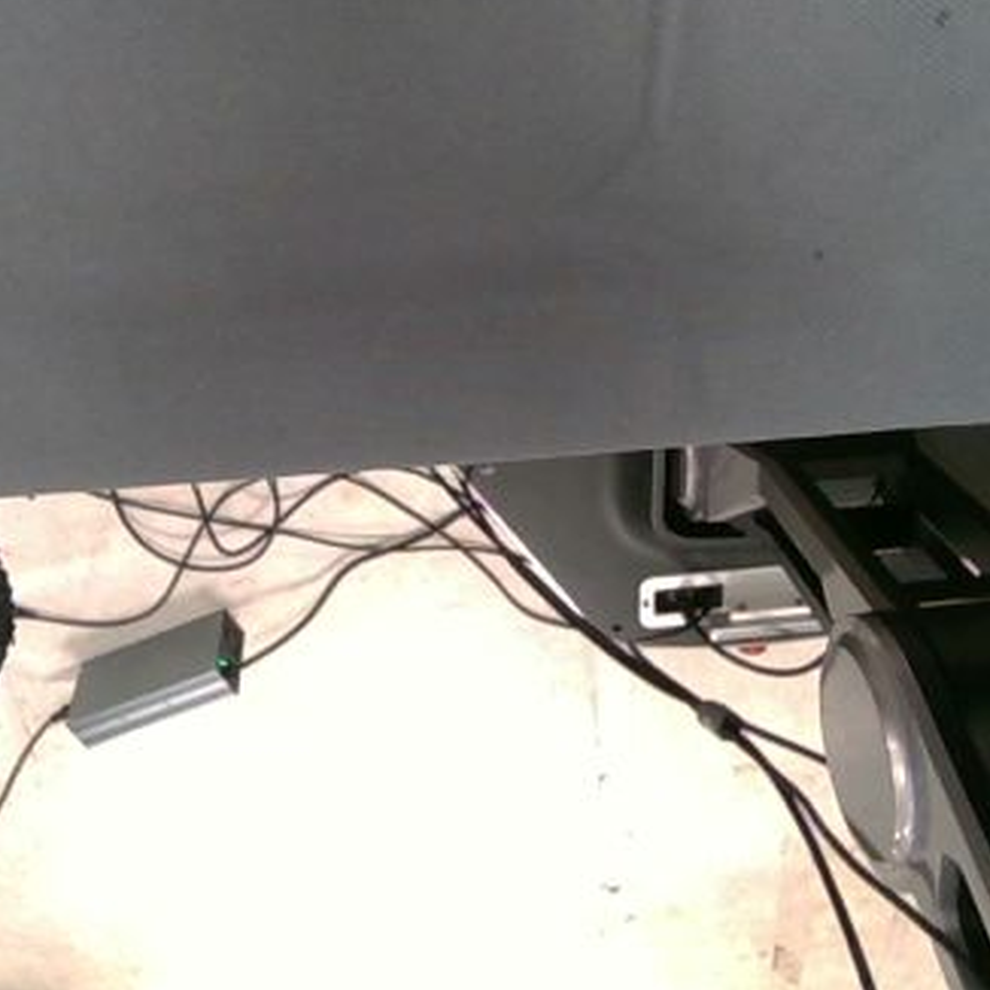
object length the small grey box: 0.22 m.
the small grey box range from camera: 1.37 m.
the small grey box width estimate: 0.10 m.
